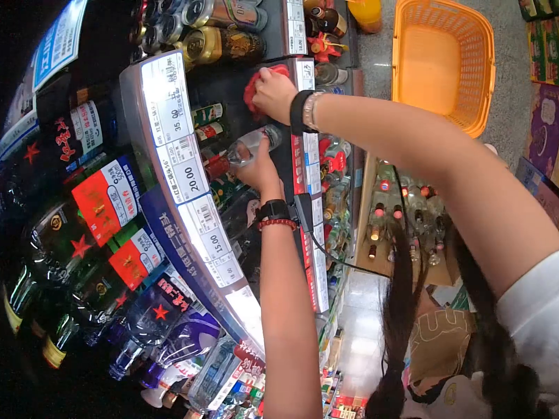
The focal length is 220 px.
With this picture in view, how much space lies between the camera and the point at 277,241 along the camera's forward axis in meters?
0.315

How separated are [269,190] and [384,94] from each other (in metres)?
0.673

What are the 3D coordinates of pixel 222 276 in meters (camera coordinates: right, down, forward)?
(-0.075, 0.083, 0.258)

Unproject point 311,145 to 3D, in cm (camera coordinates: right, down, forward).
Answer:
(6.8, -14.3, 45.8)

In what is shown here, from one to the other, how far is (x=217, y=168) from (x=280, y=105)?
0.456 ft

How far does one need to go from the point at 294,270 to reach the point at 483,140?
920 millimetres

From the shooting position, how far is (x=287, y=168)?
0.472m

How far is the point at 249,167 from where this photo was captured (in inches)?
14.97

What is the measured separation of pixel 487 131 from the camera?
52.1 centimetres

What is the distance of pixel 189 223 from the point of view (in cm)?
21.3

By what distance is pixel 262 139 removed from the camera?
1.268 ft

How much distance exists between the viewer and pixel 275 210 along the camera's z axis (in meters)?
0.347

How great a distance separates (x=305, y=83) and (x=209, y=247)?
1.169 feet

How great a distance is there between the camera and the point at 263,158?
1.236ft

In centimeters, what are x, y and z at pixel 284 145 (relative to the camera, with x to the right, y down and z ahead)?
(0.8, -14.2, 46.5)

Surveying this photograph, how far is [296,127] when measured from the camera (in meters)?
0.281
